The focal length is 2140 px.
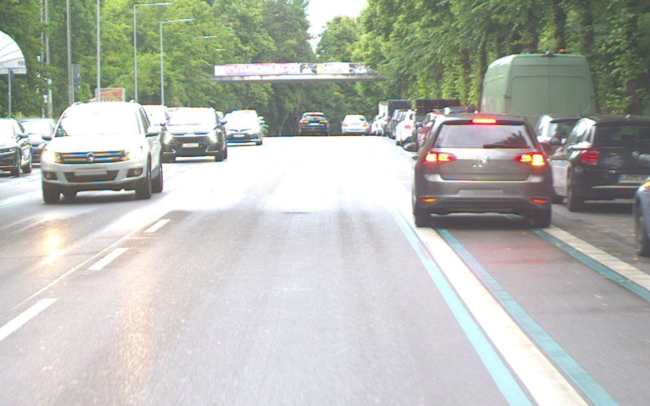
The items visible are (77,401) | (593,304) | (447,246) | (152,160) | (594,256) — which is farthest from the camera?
(152,160)

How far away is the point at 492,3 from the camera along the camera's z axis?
258ft

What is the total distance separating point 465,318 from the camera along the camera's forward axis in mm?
15642

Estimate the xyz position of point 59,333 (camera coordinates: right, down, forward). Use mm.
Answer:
(-1786, 872, 14384)

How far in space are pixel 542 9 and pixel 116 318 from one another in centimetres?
5576

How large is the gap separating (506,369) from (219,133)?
5230cm

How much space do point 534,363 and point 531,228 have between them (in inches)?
547

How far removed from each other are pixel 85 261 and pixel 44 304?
446 centimetres

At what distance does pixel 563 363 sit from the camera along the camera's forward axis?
1303cm

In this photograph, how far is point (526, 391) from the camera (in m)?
11.6

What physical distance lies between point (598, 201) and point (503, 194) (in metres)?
5.39

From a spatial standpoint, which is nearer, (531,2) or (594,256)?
(594,256)

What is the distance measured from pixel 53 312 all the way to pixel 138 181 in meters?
19.9

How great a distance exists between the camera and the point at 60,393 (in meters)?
11.4

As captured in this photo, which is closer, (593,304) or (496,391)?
(496,391)

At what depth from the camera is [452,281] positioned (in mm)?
18990

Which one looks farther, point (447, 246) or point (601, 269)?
point (447, 246)

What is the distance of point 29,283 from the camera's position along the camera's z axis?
1851 centimetres

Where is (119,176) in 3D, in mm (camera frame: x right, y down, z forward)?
(-3449, -436, 35843)

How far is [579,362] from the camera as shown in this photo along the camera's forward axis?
13065 millimetres

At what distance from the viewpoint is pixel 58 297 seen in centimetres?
1704

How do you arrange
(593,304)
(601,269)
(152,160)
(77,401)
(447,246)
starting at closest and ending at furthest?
(77,401) → (593,304) → (601,269) → (447,246) → (152,160)

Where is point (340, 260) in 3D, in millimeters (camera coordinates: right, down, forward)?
(150, 561, 21162)
